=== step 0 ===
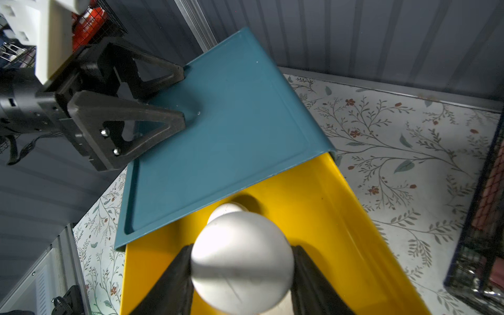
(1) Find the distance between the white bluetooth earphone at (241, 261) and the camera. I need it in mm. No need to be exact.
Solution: 74
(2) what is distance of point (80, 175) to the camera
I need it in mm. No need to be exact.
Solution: 536
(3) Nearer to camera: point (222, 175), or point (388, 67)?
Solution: point (222, 175)
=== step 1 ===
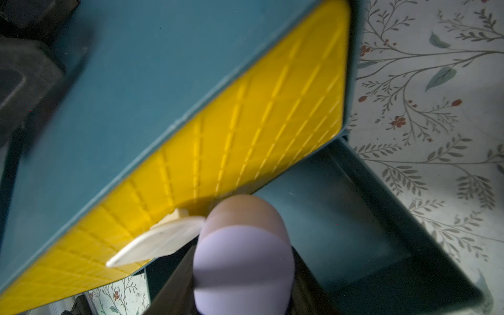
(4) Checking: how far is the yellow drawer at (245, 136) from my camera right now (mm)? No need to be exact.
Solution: 56
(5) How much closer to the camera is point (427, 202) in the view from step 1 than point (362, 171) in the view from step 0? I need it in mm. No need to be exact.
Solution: 127
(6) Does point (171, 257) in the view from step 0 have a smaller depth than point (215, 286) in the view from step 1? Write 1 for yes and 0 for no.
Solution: 0
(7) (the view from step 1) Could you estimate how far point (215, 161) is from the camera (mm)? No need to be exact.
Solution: 60
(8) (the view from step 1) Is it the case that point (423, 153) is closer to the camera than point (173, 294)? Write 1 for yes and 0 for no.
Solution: 0
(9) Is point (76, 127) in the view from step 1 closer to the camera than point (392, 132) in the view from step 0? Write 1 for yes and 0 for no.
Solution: 1
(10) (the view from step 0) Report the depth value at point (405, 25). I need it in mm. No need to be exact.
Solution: 290
